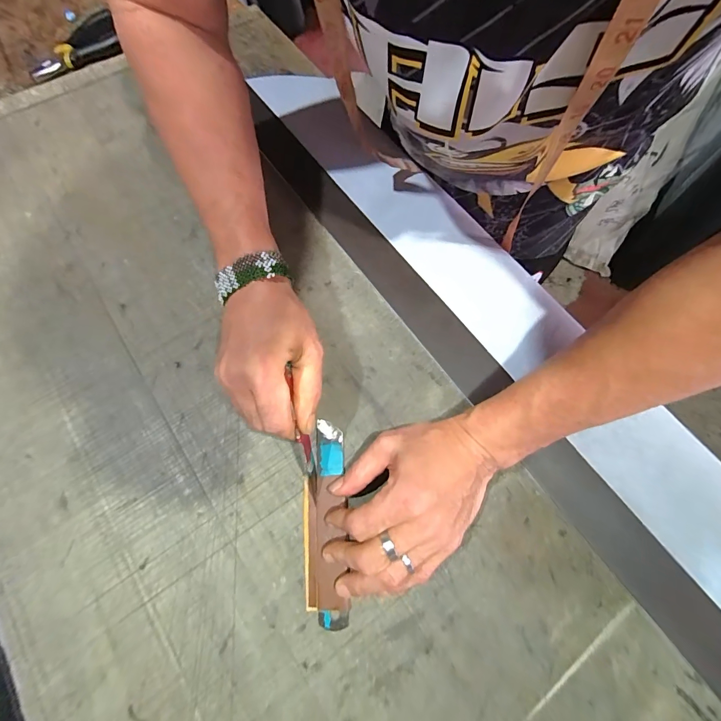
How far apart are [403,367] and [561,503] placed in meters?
0.18

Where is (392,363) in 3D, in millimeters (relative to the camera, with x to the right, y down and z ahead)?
(32, 3, 358)

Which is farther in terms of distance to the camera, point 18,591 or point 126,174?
point 126,174

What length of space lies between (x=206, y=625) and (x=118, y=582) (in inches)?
3.14

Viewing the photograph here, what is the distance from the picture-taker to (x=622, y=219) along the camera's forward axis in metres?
1.22

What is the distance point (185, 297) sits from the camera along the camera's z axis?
0.38 m

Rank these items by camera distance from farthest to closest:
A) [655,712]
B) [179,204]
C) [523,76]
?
[179,204] > [655,712] > [523,76]

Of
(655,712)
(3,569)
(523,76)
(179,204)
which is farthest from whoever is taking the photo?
(179,204)

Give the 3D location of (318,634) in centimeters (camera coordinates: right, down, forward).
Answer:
(-3.2, 21.2, 27.9)

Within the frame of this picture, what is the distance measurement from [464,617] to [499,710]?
6.1 cm

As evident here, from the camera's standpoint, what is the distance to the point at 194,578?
0.957 ft

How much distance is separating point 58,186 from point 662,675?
0.75 metres

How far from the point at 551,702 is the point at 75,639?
1.179 ft

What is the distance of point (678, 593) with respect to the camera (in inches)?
11.39

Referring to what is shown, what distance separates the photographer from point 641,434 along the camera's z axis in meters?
0.33

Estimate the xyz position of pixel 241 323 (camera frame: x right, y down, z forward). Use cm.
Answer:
(-8.8, -2.7, 26.7)

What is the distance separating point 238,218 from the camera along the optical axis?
0.28 m

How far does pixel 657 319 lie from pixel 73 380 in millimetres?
474

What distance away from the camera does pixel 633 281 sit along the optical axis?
4.001ft

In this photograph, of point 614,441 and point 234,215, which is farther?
point 614,441

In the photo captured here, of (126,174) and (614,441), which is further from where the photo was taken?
(126,174)

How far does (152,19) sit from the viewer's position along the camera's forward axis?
257mm

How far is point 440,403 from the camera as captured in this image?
1.125ft
